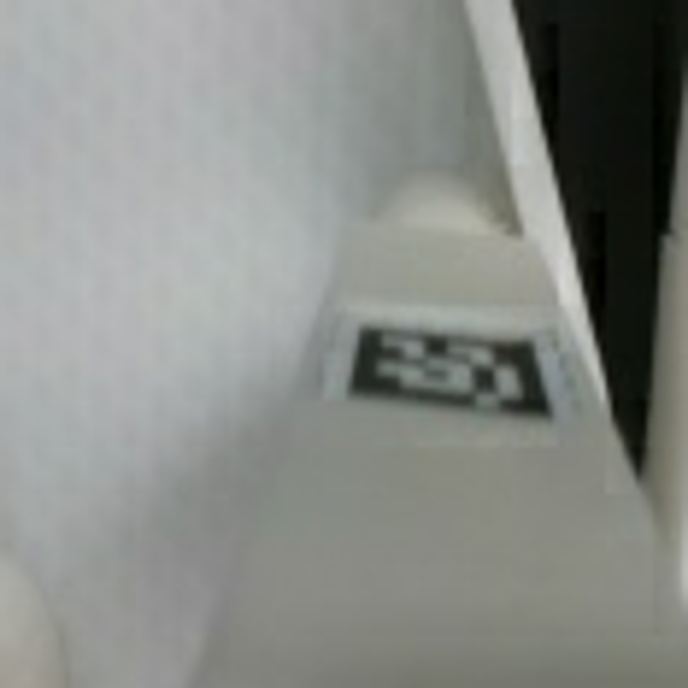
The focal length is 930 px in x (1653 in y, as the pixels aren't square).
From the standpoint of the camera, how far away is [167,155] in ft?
0.606

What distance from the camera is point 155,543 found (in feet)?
0.642

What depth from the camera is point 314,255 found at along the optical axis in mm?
185

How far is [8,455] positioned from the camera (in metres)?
0.195

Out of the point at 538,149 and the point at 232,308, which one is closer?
the point at 538,149

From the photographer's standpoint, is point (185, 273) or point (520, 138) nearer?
point (520, 138)

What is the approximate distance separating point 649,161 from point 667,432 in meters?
0.031

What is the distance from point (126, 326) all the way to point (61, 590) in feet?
0.115

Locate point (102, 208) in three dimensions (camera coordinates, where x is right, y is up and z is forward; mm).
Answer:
(-47, 15, 187)

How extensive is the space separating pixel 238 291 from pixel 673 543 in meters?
0.088

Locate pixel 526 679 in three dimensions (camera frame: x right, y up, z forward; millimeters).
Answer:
(13, -14, 67)

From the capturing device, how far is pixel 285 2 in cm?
17.9

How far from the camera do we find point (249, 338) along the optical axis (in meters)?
0.188

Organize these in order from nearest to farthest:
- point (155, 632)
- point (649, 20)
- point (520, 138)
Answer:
point (520, 138) < point (649, 20) < point (155, 632)

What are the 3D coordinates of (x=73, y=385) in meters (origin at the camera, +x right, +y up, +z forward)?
(-0.054, -0.005, 0.192)

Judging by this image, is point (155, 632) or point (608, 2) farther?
point (155, 632)

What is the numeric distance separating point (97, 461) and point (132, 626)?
0.021 metres

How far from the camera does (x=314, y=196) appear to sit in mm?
184

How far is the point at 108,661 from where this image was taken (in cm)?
20.0

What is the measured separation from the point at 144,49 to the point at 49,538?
0.060m

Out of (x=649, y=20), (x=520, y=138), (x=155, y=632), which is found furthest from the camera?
(x=155, y=632)

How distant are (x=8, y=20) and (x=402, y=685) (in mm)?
143

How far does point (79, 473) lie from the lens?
195mm
